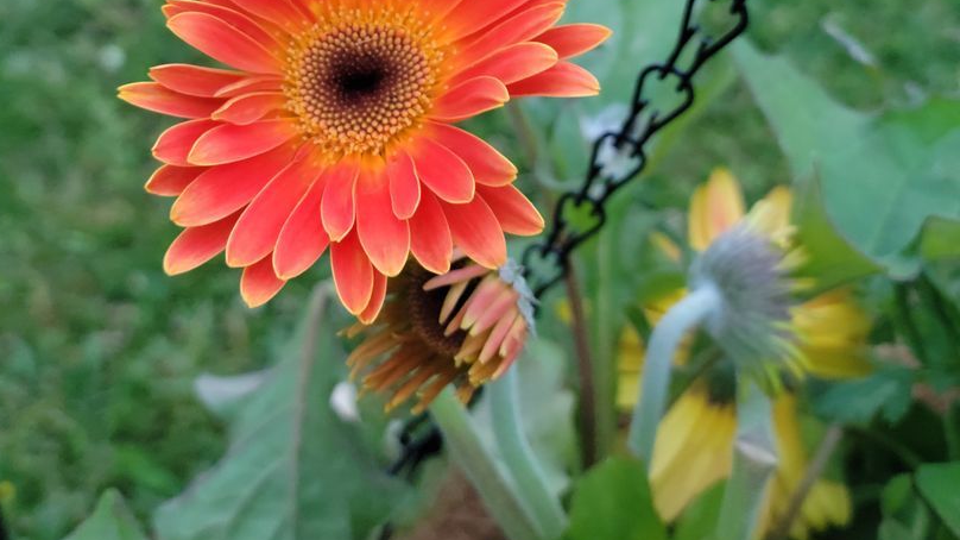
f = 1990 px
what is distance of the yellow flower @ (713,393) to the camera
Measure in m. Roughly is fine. 0.45 meters
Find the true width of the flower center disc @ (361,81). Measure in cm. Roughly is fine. 3 centimeters
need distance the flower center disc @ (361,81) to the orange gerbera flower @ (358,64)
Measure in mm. 3 millimeters
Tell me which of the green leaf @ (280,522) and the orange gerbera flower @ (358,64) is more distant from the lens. the green leaf
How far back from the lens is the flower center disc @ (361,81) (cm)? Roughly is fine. 35 centimeters
